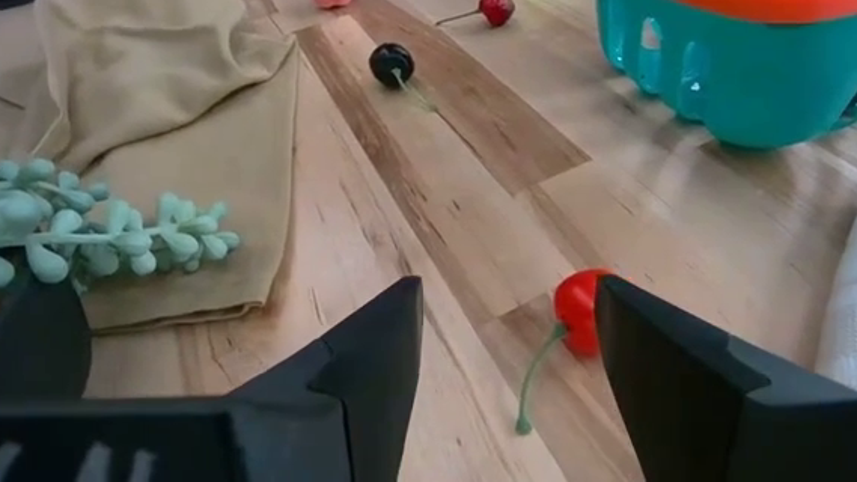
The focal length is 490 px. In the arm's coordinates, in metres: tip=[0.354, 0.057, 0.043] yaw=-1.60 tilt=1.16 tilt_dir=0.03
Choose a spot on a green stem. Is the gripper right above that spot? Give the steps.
Green stem: at (538, 360)
Spot straight below the gripper: (525, 403)
Error right in the picture ≈ 0.006 m
Error up in the picture ≈ 0.014 m
Picture right, in the arm's axes = (cos(yaw), sin(yaw)) = (cos(-1.60), sin(-1.60)) = (-0.029, -1.000)
Picture up, in the arm's axes = (-sin(yaw), cos(yaw)) = (1.000, -0.029)
Move = error right × picture right + error up × picture up = 0.006 × (-0.029, -1.000) + 0.014 × (1.000, -0.029) = (0.014, -0.006) m
Target = tip + move = (0.354, 0.057) + (0.014, -0.006) = (0.368, 0.051) m
Distance to move = √(0.014² + (-0.006)²) = 0.015 m
Lined up (within 0.02 m)? 0.015 < 0.02, so yes
